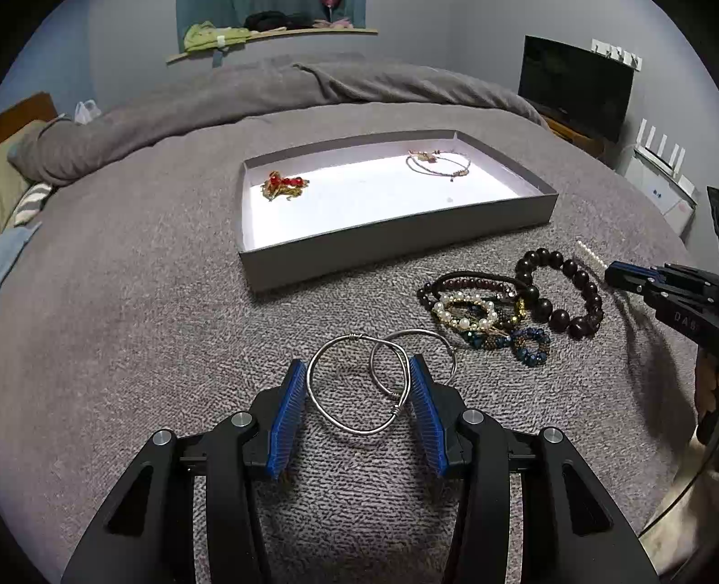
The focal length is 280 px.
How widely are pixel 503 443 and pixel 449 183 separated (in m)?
0.284

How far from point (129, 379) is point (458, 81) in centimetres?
95.5

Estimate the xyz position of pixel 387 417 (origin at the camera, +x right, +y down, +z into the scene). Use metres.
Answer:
(0.014, 0.061, 0.126)

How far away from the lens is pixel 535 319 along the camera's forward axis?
0.534ft

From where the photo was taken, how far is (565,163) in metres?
0.397

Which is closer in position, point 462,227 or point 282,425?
point 282,425

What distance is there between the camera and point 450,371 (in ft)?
0.469

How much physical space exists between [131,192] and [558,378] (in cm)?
57.7

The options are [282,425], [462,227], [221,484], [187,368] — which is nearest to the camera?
[221,484]

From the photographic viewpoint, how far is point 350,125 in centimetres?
44.9

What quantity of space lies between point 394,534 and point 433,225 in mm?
185

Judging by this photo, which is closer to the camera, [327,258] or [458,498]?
[458,498]

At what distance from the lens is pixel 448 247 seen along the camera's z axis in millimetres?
210

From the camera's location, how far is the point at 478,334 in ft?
0.508

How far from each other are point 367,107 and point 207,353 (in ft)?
2.082

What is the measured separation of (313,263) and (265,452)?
0.426 ft

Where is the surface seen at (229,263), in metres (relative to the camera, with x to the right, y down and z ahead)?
(-0.106, -0.024, 0.210)

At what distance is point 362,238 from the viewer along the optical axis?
17.6 cm

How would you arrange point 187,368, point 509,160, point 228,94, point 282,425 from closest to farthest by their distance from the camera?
point 282,425 → point 187,368 → point 509,160 → point 228,94

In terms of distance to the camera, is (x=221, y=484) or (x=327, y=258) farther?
(x=327, y=258)

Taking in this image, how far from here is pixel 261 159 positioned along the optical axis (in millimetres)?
283

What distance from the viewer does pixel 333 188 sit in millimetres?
281

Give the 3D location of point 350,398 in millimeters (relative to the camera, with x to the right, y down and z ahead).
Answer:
(-5, 54, 134)
